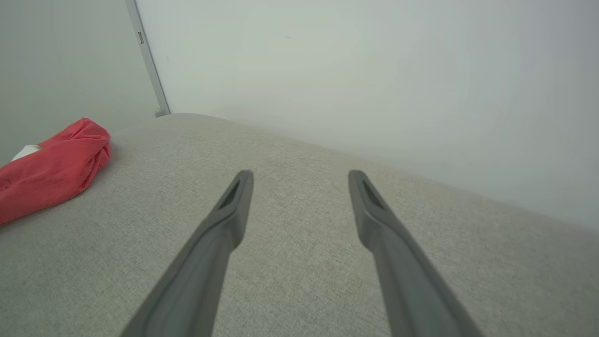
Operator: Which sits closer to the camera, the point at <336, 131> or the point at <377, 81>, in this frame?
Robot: The point at <377, 81>.
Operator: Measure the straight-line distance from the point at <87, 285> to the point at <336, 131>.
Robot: Approx. 50.1 cm.
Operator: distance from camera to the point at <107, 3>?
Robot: Approx. 68.9 cm.
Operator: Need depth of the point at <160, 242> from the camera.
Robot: Approx. 25.1 cm.
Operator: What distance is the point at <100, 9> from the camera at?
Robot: Approx. 68.2 cm.
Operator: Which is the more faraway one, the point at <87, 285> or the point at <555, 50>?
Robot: The point at <555, 50>.
